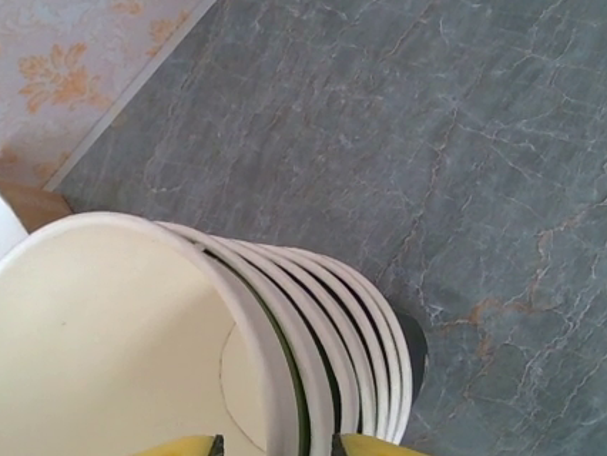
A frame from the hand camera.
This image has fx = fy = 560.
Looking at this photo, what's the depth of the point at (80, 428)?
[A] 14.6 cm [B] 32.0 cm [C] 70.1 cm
A
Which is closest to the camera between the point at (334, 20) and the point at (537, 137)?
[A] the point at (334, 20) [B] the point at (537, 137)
B
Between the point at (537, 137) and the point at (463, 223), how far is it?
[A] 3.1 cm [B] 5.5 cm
B
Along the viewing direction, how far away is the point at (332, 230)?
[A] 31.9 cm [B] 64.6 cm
A
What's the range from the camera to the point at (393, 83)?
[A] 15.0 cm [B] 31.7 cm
B
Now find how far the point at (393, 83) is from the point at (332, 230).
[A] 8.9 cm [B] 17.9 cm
A
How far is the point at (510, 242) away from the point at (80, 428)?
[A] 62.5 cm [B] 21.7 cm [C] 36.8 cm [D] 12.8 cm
B
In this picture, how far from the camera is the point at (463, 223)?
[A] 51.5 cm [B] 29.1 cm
B
